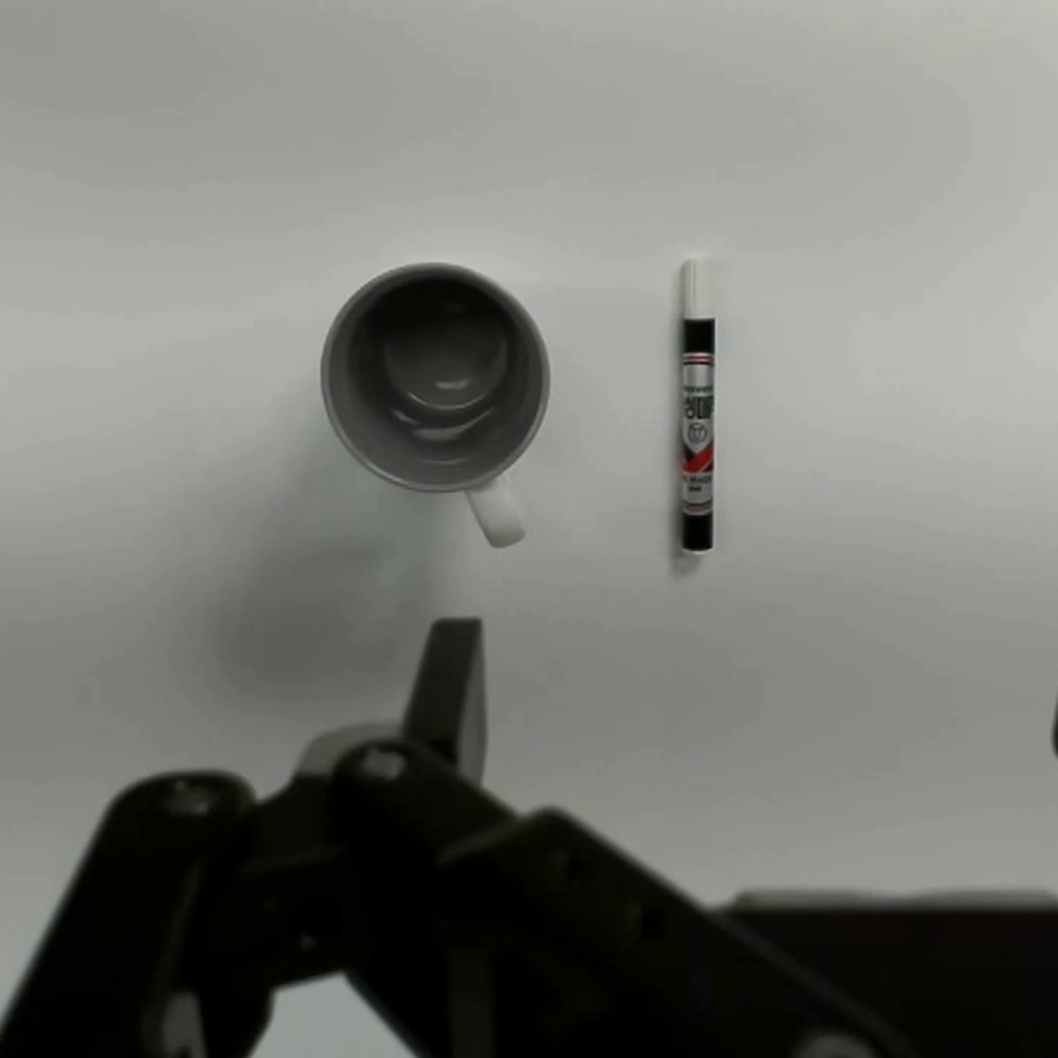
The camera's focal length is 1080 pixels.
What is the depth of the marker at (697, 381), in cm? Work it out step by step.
True size: about 14.4 cm
Endpoints: (695, 553), (700, 259)
Size in pixels = sqrt((700 - 695)^2 + (553 - 259)^2) = 294 px
Distance = focal length * true size / size in pixels = 1080 * 14.4 / 294 = 52.9 cm
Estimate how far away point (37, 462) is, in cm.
51.8
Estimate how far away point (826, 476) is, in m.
0.554
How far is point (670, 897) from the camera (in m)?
0.089
